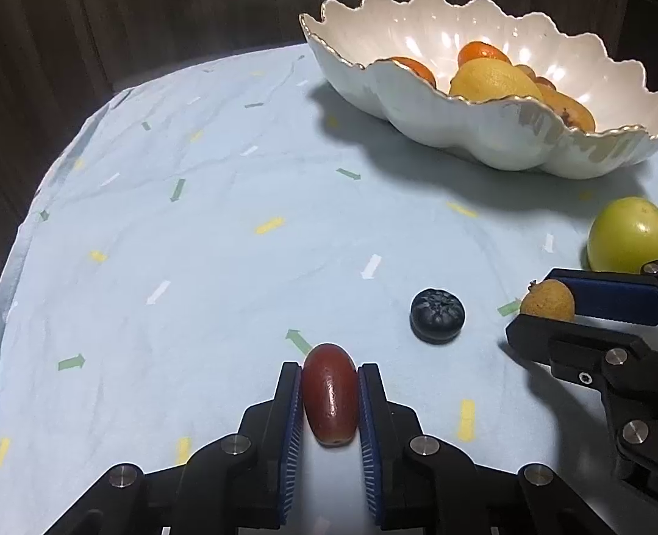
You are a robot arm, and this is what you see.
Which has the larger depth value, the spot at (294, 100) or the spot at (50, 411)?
The spot at (294, 100)
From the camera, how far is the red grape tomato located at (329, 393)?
Around 10.9 cm
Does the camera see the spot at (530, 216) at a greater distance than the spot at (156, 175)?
No
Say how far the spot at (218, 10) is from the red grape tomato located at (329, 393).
Around 60.3 cm
